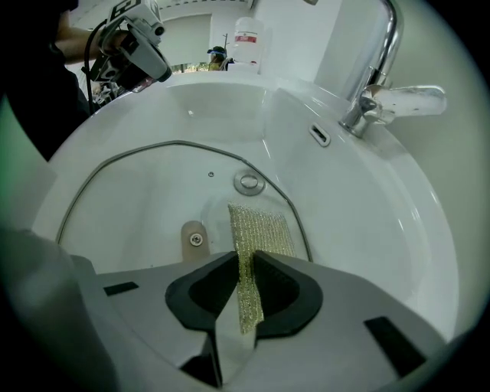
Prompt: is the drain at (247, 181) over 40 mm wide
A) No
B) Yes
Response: B) Yes

